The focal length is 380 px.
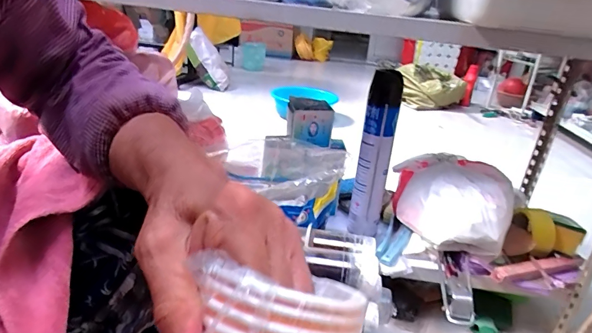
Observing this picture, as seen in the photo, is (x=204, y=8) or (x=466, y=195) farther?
(x=466, y=195)

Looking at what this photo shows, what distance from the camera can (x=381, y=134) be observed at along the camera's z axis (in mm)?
741

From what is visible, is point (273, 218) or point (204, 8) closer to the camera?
point (273, 218)

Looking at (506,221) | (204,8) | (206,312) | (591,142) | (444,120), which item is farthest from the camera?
(444,120)

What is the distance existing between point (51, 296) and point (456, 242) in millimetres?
654

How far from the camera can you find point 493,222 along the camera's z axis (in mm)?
697

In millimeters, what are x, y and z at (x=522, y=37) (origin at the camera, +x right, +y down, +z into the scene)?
(374, -213, 631)

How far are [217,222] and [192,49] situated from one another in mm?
2528

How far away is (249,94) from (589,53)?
2.430 m

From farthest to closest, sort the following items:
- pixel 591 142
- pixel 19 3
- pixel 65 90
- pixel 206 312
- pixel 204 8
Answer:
pixel 591 142
pixel 204 8
pixel 65 90
pixel 19 3
pixel 206 312

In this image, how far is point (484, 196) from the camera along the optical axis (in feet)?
2.371

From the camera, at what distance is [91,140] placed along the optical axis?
0.897 feet

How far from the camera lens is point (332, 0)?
1.963 feet

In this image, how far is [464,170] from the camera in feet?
2.589

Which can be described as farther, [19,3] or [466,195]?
[466,195]

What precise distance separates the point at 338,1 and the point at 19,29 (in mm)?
448

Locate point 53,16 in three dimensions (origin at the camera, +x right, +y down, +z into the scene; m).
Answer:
(-0.177, -0.110, 0.279)

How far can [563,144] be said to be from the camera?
6.817 ft

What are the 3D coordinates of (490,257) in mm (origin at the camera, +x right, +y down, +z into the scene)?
(372, 174, 730)

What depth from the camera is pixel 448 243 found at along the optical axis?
2.350 ft

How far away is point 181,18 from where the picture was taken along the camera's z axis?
2.410 meters

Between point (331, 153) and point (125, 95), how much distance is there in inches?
17.64

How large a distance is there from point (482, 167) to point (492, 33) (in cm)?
30.1
